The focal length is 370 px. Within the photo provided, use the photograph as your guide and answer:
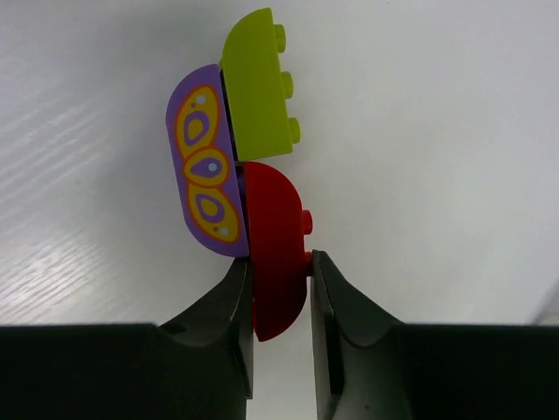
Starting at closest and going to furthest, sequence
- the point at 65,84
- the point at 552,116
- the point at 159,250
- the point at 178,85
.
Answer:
the point at 178,85, the point at 65,84, the point at 159,250, the point at 552,116

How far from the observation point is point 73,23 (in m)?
0.140

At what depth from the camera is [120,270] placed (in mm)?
159

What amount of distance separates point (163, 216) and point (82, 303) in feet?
0.161

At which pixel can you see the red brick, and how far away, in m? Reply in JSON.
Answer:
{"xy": [270, 214], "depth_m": 0.124}

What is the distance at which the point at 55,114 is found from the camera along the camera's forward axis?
0.143m

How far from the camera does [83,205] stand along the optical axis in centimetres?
15.1

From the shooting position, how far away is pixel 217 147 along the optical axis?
117mm

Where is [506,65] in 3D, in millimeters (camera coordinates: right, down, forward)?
(131, -84, 208)

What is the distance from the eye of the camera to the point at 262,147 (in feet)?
0.385

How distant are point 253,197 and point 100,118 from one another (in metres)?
0.075

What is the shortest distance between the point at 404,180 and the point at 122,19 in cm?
15.1

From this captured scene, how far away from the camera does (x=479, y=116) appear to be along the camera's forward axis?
20.7cm

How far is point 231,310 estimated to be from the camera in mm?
89

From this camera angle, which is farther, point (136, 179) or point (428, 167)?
point (428, 167)

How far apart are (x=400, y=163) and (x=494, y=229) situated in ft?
0.274

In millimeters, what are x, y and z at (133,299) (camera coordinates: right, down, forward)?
(-64, 39, 163)

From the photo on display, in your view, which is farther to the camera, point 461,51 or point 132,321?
point 461,51
